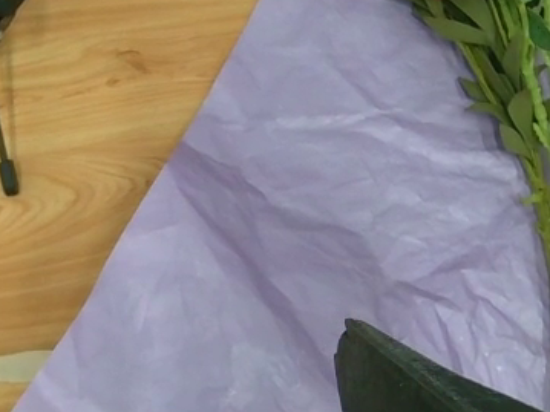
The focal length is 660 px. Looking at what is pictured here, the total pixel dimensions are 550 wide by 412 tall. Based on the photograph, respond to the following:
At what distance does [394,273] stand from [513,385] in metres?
0.086

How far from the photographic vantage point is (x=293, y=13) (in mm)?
446

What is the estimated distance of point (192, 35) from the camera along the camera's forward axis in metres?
0.438

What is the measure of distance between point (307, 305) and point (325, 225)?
0.057 metres

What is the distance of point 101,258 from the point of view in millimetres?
384

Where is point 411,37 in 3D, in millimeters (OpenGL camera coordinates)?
(83, 105, -448)

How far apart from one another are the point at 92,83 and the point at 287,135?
0.129 meters

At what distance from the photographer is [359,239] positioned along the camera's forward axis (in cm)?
39.9

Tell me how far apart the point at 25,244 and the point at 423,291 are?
0.233m

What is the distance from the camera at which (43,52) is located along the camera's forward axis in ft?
1.393

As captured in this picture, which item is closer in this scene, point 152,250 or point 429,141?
point 152,250

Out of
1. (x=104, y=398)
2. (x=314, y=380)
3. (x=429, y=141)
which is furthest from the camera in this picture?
(x=429, y=141)

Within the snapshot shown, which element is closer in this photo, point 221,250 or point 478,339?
point 221,250

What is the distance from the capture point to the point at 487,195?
0.416 metres

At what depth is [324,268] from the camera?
37.9cm

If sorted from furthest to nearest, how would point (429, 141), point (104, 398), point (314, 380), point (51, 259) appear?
point (429, 141), point (51, 259), point (314, 380), point (104, 398)

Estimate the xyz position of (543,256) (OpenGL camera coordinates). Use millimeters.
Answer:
(147, -29, -403)

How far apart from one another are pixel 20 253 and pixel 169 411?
0.471 feet

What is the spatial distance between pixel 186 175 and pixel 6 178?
0.114 meters

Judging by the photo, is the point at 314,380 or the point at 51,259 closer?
the point at 314,380

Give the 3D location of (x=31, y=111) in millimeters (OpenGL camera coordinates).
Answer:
(-156, 62, -410)

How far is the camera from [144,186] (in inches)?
15.80

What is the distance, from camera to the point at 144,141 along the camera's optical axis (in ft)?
1.347
